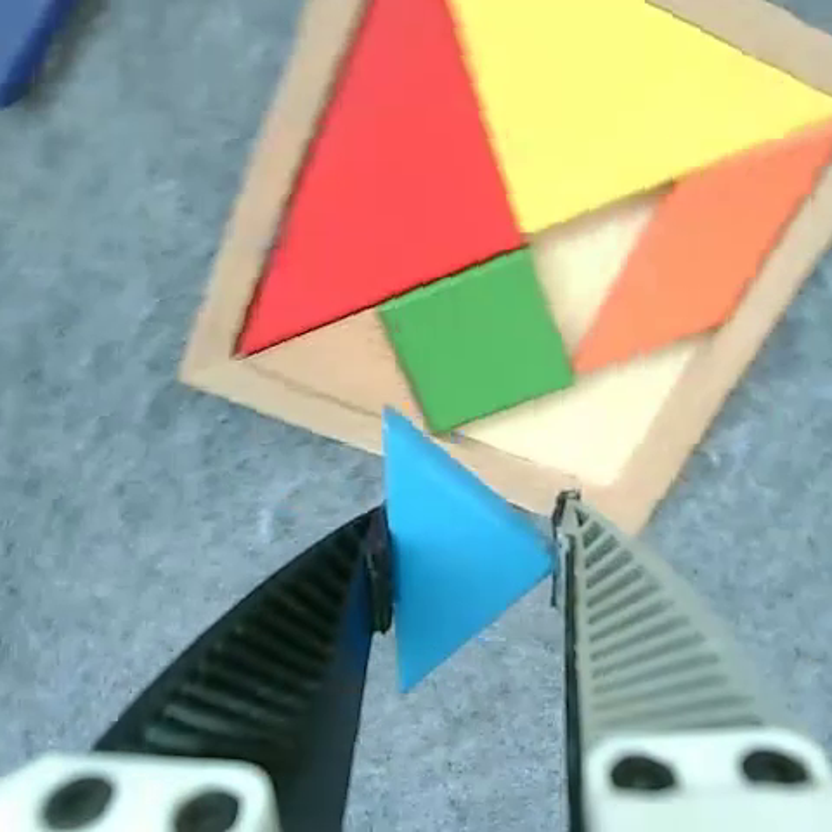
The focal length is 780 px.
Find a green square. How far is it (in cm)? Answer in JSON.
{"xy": [477, 338], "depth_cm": 18.0}
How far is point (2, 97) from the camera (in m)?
0.165
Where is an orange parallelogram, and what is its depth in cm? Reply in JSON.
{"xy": [711, 243], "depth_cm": 17.0}
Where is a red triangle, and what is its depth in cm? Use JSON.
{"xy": [390, 174], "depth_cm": 16.5}
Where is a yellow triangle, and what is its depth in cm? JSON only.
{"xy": [624, 89], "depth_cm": 15.8}
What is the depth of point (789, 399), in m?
0.197
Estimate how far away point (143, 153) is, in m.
0.175
